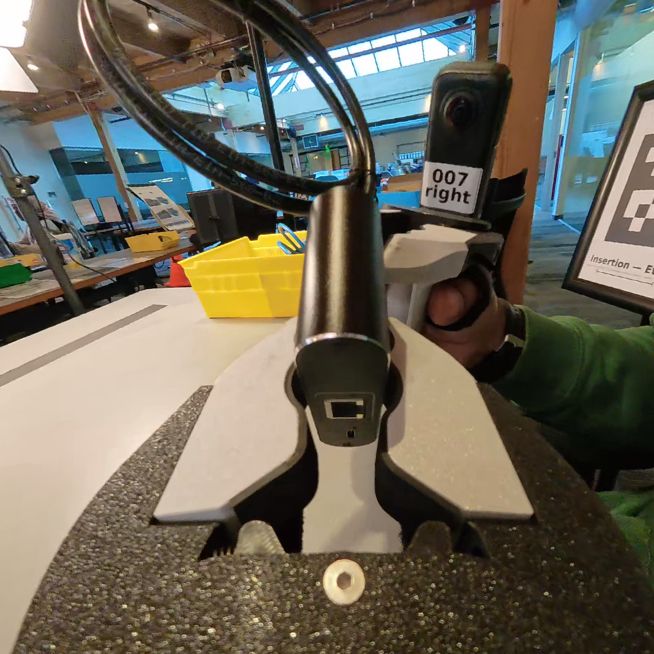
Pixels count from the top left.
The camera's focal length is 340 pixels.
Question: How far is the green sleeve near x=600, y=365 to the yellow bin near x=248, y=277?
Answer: Approximately 45.8 cm.

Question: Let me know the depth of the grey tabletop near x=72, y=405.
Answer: About 40.3 cm from the camera.

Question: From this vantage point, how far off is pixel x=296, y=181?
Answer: The camera is 11.9 cm from pixel x=296, y=181.

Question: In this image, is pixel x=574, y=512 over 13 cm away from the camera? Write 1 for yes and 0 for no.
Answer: 0

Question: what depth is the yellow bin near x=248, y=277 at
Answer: Somewhere near 54.5 cm.

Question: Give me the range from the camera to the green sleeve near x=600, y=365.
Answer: I'd say 29.0 cm.

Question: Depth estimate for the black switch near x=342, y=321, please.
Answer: Its depth is about 8.4 cm.

